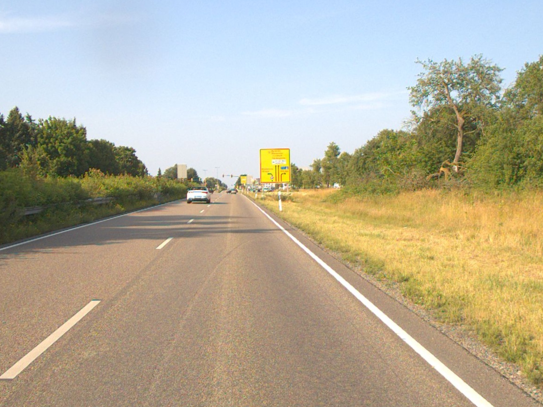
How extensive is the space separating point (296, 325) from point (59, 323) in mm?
2596

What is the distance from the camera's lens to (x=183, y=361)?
6.64m

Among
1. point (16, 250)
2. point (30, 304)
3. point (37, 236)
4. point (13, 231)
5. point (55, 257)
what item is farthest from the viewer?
point (37, 236)

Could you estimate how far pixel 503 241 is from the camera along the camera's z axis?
18.9 metres

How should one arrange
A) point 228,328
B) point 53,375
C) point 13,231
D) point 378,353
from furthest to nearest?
point 13,231 → point 228,328 → point 378,353 → point 53,375

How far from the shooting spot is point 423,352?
277 inches

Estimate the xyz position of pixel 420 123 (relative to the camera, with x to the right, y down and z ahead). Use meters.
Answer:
(12.25, -6.25, 62.12)

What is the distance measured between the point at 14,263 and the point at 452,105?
50730 mm

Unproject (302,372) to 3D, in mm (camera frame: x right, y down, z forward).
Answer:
(257, 1328, 6234)

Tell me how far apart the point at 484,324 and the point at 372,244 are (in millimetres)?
9945

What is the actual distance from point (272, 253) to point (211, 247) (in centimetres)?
199

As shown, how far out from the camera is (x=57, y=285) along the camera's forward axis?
37.1ft

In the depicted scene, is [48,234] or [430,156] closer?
[48,234]

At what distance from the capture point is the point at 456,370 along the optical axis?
6301 mm

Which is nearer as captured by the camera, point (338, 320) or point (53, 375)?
point (53, 375)

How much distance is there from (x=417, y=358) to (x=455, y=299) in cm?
364

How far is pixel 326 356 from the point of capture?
6.84 meters

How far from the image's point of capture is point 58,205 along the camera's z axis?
28164 mm

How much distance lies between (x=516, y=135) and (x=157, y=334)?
126ft

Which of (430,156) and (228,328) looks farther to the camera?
(430,156)

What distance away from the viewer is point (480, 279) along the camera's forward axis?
12078 millimetres

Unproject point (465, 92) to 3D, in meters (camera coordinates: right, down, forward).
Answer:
(16.02, -8.77, 62.41)

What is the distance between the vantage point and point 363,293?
35.4ft
